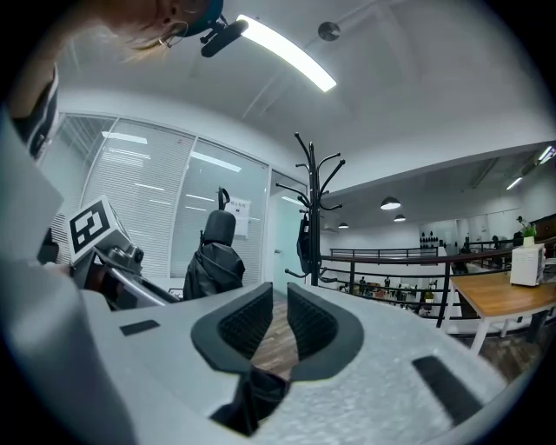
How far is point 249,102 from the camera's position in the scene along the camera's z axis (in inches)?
67.61

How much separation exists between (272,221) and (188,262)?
180.6cm

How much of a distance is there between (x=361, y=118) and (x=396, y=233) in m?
4.30

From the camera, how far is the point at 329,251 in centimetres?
643.4

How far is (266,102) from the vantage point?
1.64 m

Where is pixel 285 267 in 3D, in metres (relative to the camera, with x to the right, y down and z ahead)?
(0.100, 1.025, 2.616)

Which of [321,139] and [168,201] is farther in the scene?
[321,139]

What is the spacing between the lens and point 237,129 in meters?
1.67

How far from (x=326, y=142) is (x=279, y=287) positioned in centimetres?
327.0

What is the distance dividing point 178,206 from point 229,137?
115.0 centimetres

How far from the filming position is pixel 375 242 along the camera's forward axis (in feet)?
14.89

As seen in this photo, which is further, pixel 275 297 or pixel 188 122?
pixel 275 297

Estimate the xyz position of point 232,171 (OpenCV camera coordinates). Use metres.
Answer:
(-0.624, -0.602, 1.582)

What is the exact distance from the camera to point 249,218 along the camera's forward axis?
1672 millimetres

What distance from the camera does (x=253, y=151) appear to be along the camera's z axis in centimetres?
180.8

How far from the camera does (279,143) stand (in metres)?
2.17

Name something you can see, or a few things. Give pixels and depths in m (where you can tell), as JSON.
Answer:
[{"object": "black coat rack", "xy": [312, 191], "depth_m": 0.624}, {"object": "umbrella", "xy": [256, 392]}, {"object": "black railing", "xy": [418, 260]}]

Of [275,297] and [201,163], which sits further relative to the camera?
[275,297]
